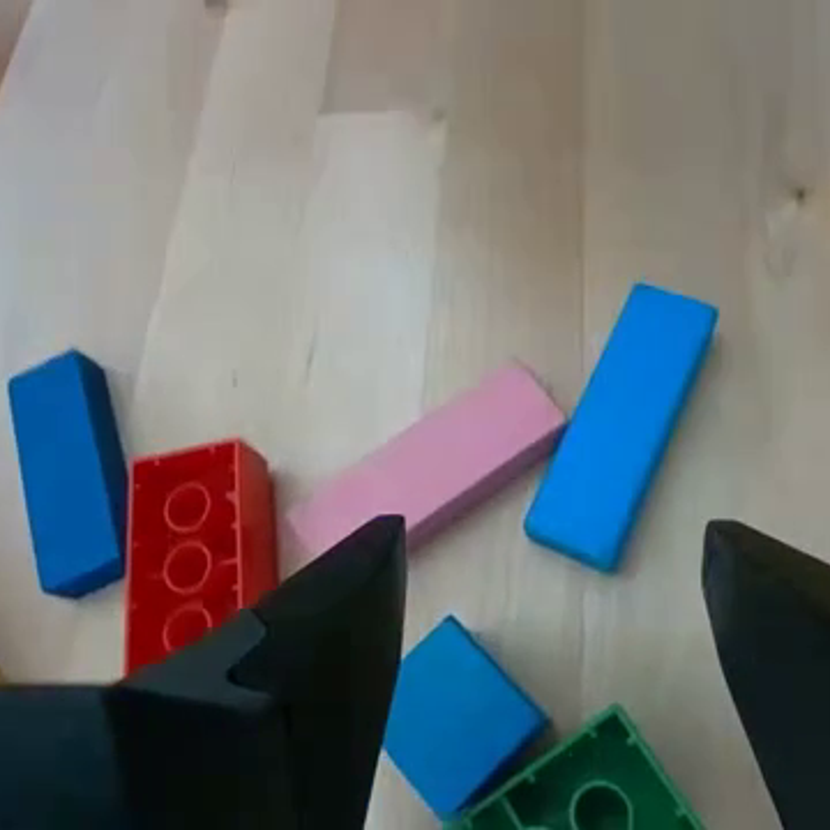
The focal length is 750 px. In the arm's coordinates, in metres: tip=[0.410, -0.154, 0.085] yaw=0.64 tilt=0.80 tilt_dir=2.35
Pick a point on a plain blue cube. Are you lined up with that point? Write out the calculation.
Plain blue cube: at (469, 718)
Going straight down, the gripper lands at: (558, 643)
Offset right in the image ≈ -0.019 m
Offset up in the image ≈ -0.018 m
Image right, in the arm's axes = (cos(yaw), sin(yaw)) = (cos(0.64), sin(0.64)) = (0.802, 0.597)
Image up, in the arm's axes = (-sin(yaw), cos(yaw)) = (-0.597, 0.802)
Move = offset right × image right + offset up × image up = -0.019 × (0.802, 0.597) + (-0.018) × (-0.597, 0.802) = (-0.004, -0.026) m
Target = tip + move = (0.410, -0.154) + (-0.004, -0.026) = (0.406, -0.180) m
Distance to move = √((-0.004)² + (-0.026)²) = 0.026 m
Lined up (within 0.02 m)? 0.026 ≥ 0.02, so no
